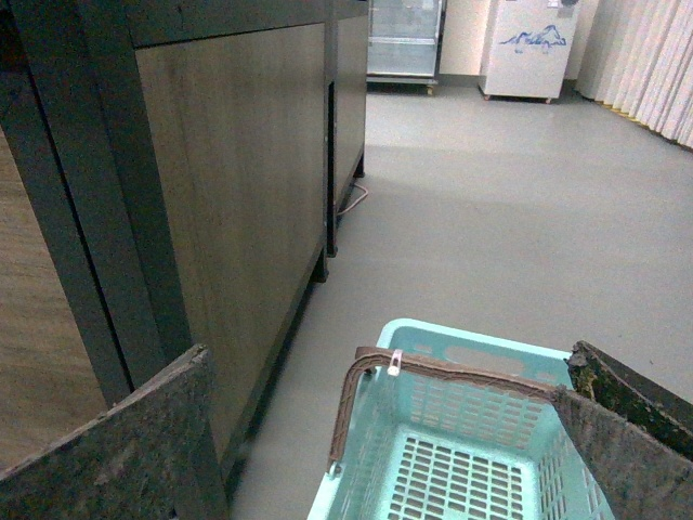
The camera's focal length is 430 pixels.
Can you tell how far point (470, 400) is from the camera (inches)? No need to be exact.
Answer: Somewhere near 24 in.
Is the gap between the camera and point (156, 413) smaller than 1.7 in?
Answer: no
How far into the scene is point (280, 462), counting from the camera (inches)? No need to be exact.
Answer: Close to 25 in.
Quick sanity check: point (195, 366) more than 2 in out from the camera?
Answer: yes
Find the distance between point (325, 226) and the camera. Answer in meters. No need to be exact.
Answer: 1.04 m, roughly.
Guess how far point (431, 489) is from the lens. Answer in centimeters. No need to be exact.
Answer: 60 cm, roughly.
